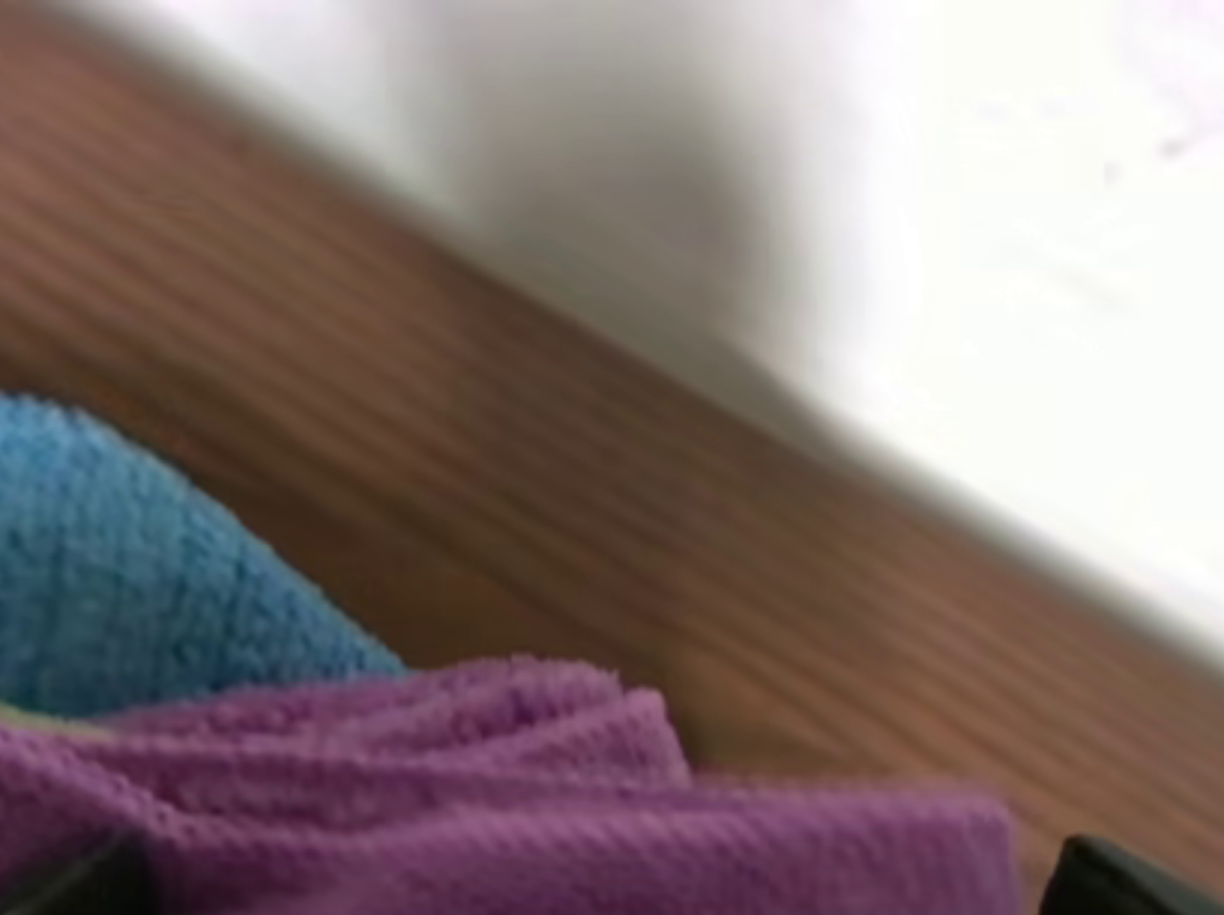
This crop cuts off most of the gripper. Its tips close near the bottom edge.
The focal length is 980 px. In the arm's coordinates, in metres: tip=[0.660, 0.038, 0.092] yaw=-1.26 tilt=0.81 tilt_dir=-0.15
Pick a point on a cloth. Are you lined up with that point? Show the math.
Cloth: at (474, 898)
Going straight down, the gripper lands at: (552, 879)
Gap right in the picture: about -0.008 m
Gap up in the picture: about -0.002 m
Picture right, in the arm's axes = (cos(yaw), sin(yaw)) = (cos(-1.26), sin(-1.26)) = (0.306, -0.952)
Picture up, in the arm's axes = (-sin(yaw), cos(yaw)) = (0.952, 0.306)
Move = gap right * picture right + gap up * picture up = -0.008 * (0.306, -0.952) + (-0.002) * (0.952, 0.306) = (-0.004, 0.007) m
Goal = tip + move = (0.660, 0.038) + (-0.004, 0.007) = (0.656, 0.045) m
Length of the move = sqrt((-0.004)^2 + 0.007^2) = 0.008 m
Lined up (within 0.02 m)? 0.008 < 0.02, so yes
